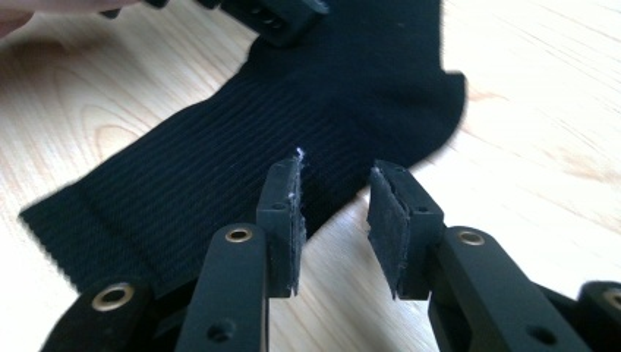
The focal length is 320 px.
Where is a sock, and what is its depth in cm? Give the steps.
Location: (350, 97)
Opposite edges: (71, 280), (438, 33)
Apparent size = √((438 - 71)² + (280 - 33)²) = 442 px
Real size ≈ 17.5 cm
Distance from the camera = focal length × real size / apparent size = 320 × 17.5 / 442 = 12.7 cm
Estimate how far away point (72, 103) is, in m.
0.138
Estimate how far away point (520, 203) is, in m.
0.112
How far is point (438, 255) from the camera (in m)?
0.069
